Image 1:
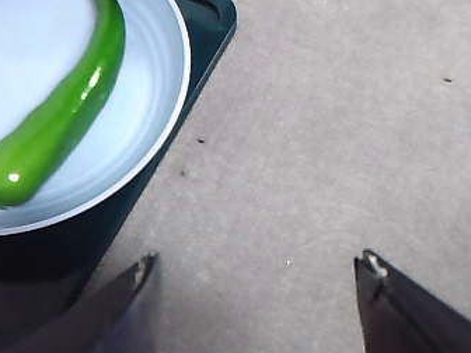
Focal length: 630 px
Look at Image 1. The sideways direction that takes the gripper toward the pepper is left.
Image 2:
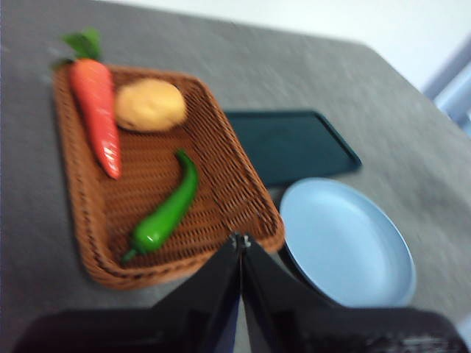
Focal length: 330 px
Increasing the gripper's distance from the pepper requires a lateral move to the right.
